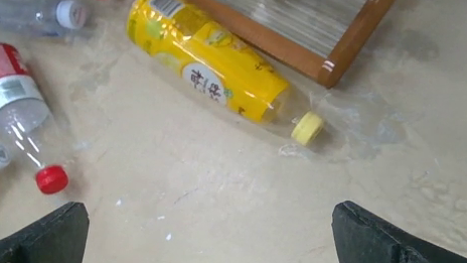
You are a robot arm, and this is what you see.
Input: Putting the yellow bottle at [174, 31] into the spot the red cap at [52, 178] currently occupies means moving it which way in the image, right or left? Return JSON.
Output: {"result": "left"}
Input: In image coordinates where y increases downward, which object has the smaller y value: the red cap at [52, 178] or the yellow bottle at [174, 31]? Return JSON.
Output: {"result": "the yellow bottle"}
